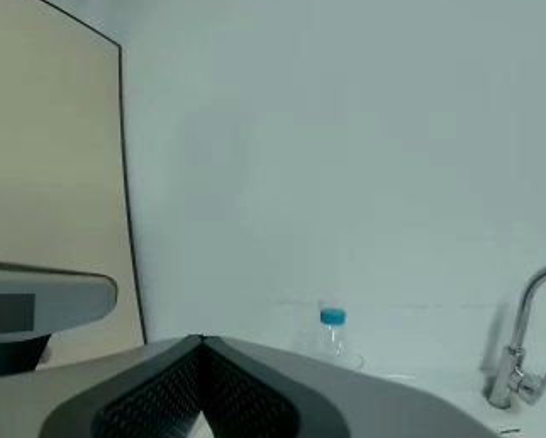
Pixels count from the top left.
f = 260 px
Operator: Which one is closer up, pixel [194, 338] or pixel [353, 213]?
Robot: pixel [194, 338]
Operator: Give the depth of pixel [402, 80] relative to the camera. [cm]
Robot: 49.3
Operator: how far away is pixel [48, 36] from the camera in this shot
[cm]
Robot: 45.5
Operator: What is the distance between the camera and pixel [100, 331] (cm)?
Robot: 48.9
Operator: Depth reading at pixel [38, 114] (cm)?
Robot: 42.7
